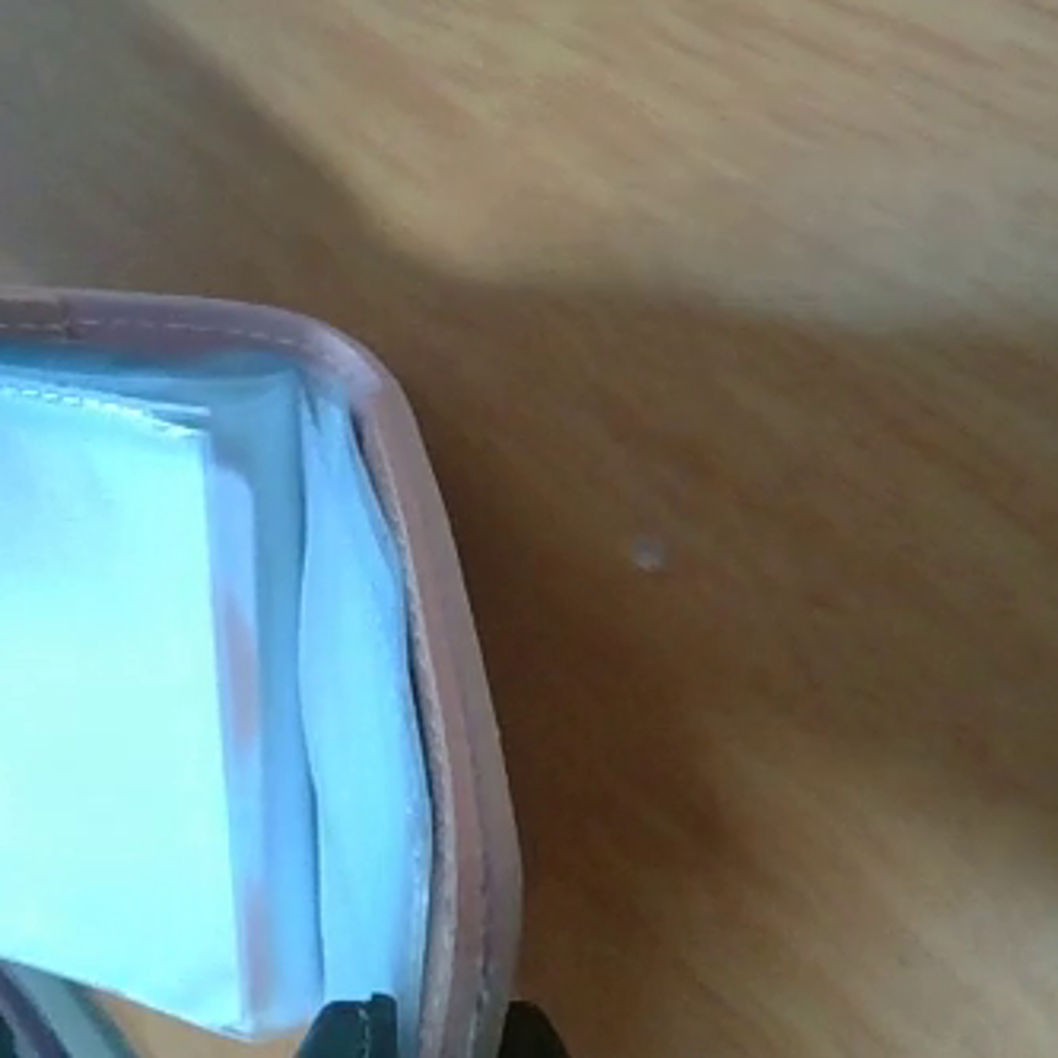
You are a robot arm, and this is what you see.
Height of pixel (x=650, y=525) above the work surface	0 centimeters
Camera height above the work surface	8 centimeters
